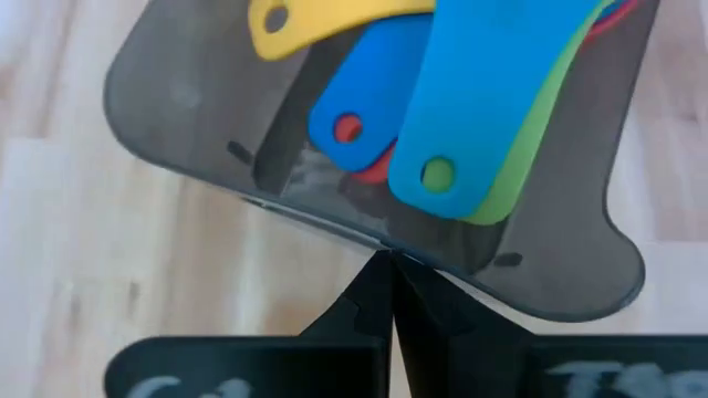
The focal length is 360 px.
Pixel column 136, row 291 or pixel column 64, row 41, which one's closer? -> pixel column 136, row 291
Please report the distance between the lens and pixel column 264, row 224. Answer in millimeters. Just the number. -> 162
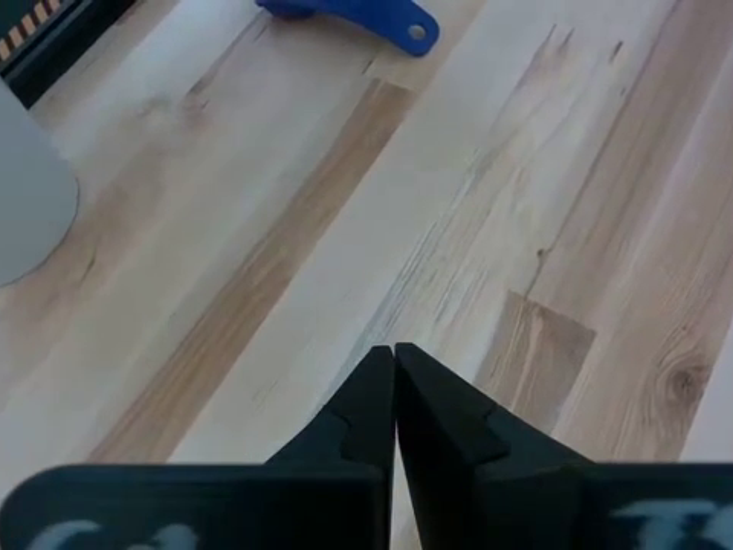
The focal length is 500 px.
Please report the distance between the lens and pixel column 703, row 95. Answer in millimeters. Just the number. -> 255
